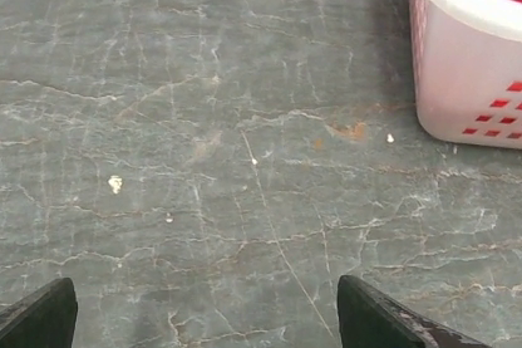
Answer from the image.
Q1. Figure out the distance from the fingertips to the white basket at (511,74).
A1. 139 mm.

